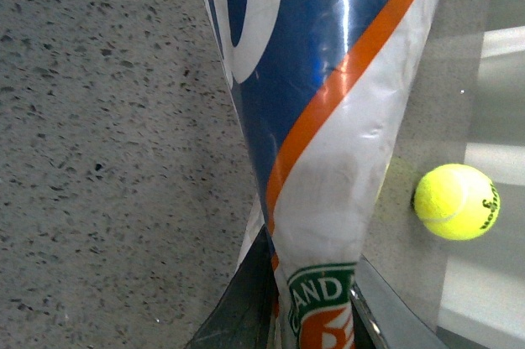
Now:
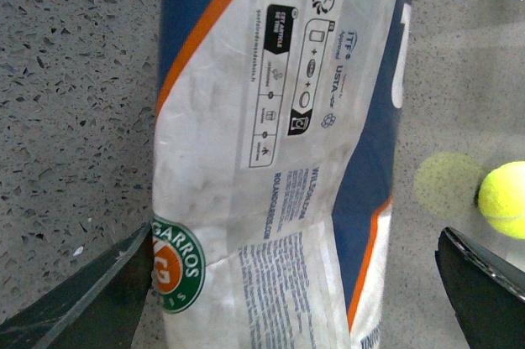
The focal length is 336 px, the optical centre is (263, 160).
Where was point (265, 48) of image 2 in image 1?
moved
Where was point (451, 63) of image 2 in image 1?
hidden
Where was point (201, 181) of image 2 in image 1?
moved
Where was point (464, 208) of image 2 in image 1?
[400, 211]
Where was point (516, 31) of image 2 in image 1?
[441, 40]
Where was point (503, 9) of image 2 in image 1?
hidden
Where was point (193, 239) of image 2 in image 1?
moved
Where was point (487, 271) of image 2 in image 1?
on the gripper
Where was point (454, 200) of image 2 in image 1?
[390, 203]
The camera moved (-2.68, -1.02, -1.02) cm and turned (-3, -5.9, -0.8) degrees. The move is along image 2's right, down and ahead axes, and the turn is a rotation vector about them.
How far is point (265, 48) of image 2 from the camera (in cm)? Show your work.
Match in image 1: it moved, so can't triangulate
Depth by eye: about 7.5 cm
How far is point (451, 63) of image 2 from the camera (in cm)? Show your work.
Match in image 1: hidden, so can't triangulate
Depth by eye: about 24.7 cm
